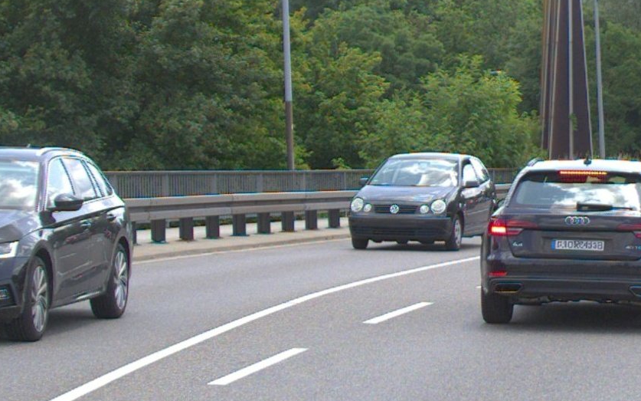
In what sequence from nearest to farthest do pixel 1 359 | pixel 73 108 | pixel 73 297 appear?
pixel 1 359 < pixel 73 297 < pixel 73 108

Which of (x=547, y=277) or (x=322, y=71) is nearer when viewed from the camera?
(x=547, y=277)

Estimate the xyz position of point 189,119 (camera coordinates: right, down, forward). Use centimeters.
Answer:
(-260, -158, 5207)

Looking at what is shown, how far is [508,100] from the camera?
212 feet

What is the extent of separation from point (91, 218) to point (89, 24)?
30.8m

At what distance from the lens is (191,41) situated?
5310 centimetres

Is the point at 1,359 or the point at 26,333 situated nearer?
the point at 1,359

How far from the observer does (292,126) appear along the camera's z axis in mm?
57676

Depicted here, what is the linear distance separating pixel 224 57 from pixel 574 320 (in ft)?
106

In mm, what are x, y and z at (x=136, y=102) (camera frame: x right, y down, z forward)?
(-3681, -1952, 52788)

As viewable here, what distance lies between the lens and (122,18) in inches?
2052

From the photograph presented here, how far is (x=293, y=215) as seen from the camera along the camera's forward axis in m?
42.8

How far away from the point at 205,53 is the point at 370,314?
2919 centimetres

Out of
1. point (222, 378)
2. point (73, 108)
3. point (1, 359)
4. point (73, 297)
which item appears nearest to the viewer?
point (222, 378)

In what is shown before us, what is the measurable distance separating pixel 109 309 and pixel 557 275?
458cm

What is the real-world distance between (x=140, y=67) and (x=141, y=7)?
3171 millimetres

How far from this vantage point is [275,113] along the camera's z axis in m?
58.1

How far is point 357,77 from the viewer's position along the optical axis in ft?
223

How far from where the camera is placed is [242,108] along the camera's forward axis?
2054 inches

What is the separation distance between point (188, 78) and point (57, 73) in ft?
11.1

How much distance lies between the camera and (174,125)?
52.4m

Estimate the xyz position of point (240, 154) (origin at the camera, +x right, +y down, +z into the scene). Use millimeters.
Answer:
(-1681, -971, 55481)
